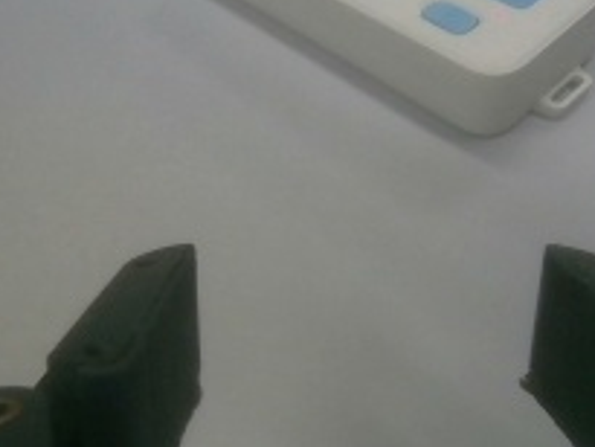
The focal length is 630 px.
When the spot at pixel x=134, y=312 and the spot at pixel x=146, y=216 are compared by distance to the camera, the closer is the spot at pixel x=134, y=312.
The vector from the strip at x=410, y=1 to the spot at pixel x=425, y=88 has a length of 3.0 centimeters.
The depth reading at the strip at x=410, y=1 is 21.7 centimeters.
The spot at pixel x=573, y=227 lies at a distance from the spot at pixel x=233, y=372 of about 11.1 centimeters.
